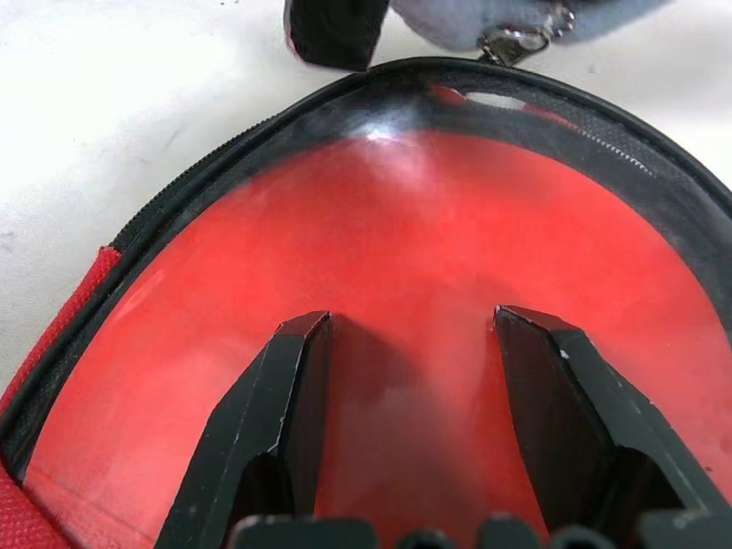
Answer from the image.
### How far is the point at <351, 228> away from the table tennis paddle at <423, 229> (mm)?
approx. 19mm

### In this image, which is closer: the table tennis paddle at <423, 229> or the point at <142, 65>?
the table tennis paddle at <423, 229>

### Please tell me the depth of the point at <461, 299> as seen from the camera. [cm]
approx. 10.8cm

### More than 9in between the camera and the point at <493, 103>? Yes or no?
no

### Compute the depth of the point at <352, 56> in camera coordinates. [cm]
approx. 9.7cm

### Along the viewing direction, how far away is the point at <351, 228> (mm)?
approx. 121mm

